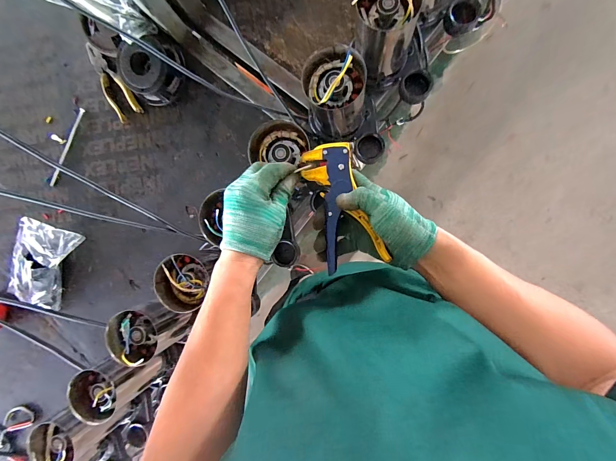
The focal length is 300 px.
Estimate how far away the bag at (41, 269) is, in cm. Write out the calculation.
Opposite edges: (53, 226), (27, 303)
True span across the line of sight ≈ 18.4 cm
Span in the image = √((53 − 27)² + (303 − 226)²) = 81 px
Depth = focal length × true span ÷ span in the image = 300 × 18.4 ÷ 81 = 68.1 cm
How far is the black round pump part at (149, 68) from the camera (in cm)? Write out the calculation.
Opposite edges: (150, 35), (150, 106)
True span across the line of sight ≈ 14.5 cm
Span in the image = 106 − 35 = 71 px
Depth = focal length × true span ÷ span in the image = 300 × 14.5 ÷ 71 = 61.3 cm
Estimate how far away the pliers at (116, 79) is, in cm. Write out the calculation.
Opposite edges: (87, 42), (133, 111)
True span across the line of sight ≈ 18.0 cm
Span in the image = √((133 − 87)² + (111 − 42)²) = 83 px
Depth = focal length × true span ÷ span in the image = 300 × 18.0 ÷ 83 = 65.1 cm
